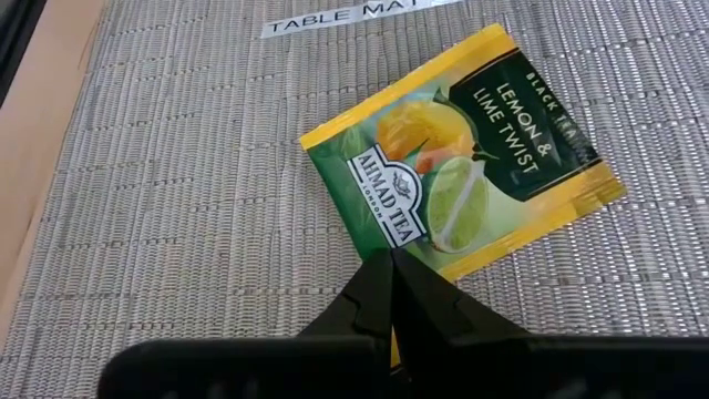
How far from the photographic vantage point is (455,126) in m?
0.12

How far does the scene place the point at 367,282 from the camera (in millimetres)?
79

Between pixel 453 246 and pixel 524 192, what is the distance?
27 mm

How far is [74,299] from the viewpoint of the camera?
0.531 ft

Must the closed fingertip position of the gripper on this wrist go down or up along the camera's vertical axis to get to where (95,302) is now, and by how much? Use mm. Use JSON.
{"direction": "down", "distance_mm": 28}

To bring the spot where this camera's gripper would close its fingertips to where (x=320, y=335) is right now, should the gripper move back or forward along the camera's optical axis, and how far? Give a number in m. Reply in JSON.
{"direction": "back", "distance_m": 0.053}

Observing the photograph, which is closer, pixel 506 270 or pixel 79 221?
pixel 506 270

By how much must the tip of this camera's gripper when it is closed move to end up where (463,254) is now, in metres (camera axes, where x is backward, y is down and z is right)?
(-0.002, -0.001, 0.022)

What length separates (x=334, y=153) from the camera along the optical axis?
12.8cm

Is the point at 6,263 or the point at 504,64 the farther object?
the point at 6,263

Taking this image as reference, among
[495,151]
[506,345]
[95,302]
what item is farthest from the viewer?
[95,302]

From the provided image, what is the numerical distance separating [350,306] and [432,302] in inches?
0.64

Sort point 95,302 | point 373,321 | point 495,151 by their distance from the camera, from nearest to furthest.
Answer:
point 373,321 → point 495,151 → point 95,302

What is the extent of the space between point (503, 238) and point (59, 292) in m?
0.19

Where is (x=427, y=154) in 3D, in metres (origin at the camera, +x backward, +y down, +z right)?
(-0.118, -0.015, 0.023)

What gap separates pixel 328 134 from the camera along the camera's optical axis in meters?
0.13

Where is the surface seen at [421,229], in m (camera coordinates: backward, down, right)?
(-0.115, 0.010, 0.020)

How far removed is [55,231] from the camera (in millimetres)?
176

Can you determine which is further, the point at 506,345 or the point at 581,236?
the point at 581,236

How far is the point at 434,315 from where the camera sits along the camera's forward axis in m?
0.07

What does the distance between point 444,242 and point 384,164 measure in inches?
1.27

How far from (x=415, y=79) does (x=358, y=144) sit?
0.03m

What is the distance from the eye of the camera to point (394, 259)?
0.10 m

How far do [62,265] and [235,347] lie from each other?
0.615 ft

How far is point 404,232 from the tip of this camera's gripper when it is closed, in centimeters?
1.1

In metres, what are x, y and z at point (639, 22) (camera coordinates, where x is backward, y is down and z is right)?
(-0.150, -0.075, 0.119)

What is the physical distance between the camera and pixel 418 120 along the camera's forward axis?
0.12 meters
